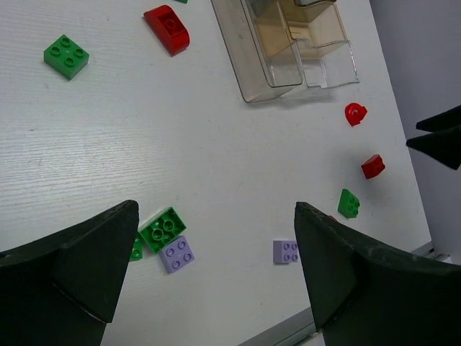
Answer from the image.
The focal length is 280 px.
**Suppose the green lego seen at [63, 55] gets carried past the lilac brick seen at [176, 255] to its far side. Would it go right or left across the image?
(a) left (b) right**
(b) right

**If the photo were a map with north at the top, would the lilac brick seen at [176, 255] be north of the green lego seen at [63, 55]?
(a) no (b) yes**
(a) no

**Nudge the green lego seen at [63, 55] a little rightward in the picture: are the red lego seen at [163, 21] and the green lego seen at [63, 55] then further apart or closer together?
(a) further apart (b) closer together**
(b) closer together

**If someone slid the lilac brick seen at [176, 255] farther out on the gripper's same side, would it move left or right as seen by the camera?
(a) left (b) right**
(a) left

